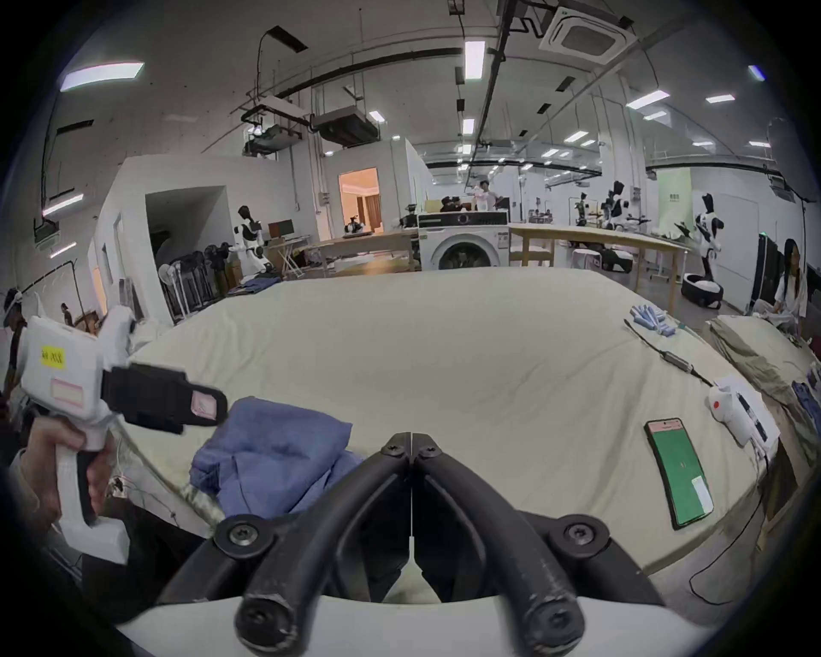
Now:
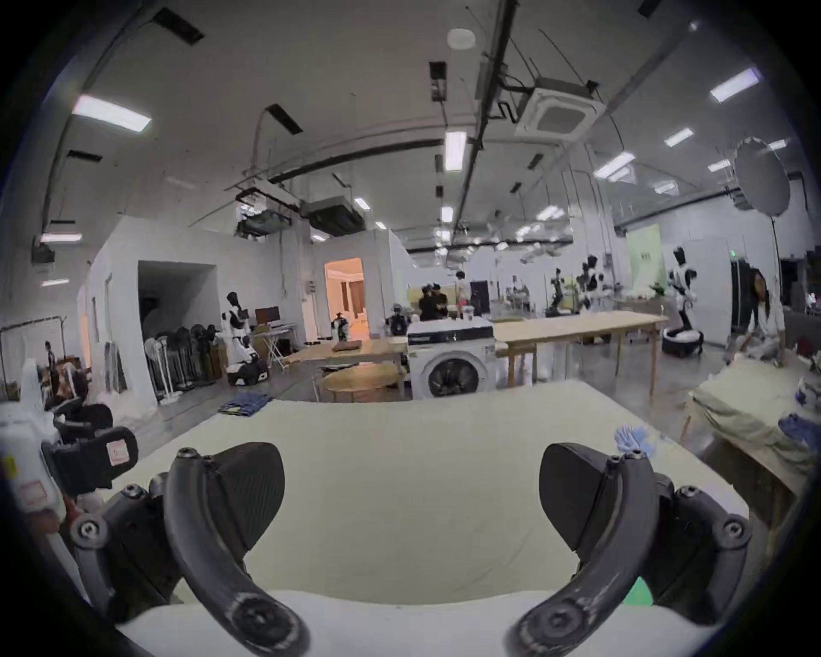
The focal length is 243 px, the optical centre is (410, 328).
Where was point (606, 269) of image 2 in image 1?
[633, 202]
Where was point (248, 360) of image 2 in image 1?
[262, 270]
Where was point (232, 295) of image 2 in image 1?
[244, 209]
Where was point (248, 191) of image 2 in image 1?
[253, 110]
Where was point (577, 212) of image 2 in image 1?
[607, 141]
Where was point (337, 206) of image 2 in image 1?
[349, 116]
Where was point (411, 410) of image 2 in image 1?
[418, 276]
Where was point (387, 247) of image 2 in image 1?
[404, 157]
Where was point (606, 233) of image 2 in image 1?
[636, 169]
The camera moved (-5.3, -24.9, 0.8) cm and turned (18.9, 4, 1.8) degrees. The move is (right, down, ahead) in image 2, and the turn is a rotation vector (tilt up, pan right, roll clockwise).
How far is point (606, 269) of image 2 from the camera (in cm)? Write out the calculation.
In image 1: (633, 202)
Lens distortion: too large to triangulate
Depth ≈ 485.3 cm
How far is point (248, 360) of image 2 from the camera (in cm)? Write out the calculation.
In image 1: (262, 270)
Lens distortion: too large to triangulate
Depth ≈ 338.1 cm
